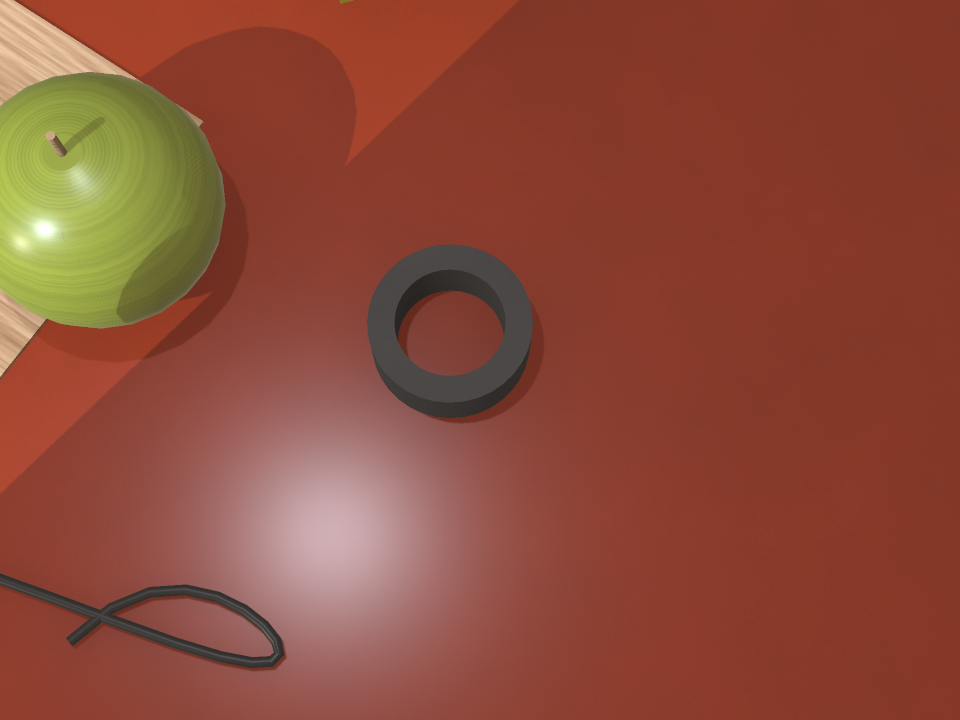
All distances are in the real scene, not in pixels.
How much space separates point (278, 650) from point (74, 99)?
16.0 centimetres

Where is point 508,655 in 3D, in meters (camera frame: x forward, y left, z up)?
(0.386, -0.008, -0.084)

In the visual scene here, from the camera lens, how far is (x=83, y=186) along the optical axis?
352 millimetres

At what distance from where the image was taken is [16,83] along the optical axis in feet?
1.416

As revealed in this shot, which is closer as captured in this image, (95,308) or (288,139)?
(95,308)

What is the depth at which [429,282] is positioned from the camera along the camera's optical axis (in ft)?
1.325

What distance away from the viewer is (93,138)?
356 mm

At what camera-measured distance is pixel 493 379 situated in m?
0.388

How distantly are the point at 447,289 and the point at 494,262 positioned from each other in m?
0.023

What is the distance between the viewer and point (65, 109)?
0.359 metres

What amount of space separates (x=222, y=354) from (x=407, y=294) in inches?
2.34

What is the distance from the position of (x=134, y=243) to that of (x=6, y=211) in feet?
0.110

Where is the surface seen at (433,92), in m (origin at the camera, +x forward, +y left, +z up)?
(0.433, 0.015, 0.085)

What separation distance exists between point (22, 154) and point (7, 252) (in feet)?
0.085

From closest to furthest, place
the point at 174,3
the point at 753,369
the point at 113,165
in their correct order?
the point at 113,165
the point at 753,369
the point at 174,3

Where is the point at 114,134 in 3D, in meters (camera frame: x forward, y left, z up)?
(0.357, 0.096, 0.059)

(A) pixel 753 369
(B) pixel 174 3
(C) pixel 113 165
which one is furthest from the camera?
(B) pixel 174 3

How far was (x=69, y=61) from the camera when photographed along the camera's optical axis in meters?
0.434

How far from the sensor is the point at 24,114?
0.360 metres

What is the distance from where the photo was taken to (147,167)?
35.8 centimetres

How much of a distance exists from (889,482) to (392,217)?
0.169 metres
